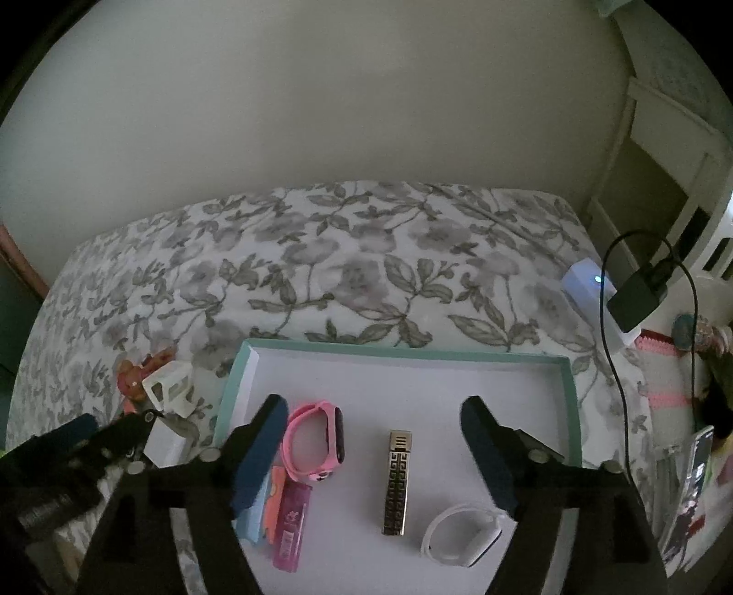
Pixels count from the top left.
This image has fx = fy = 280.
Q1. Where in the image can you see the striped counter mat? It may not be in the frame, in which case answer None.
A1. None

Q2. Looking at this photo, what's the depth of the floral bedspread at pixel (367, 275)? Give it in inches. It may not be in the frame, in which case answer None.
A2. about 11.5 in

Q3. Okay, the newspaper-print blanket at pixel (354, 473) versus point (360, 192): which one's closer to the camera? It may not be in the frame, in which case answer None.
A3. None

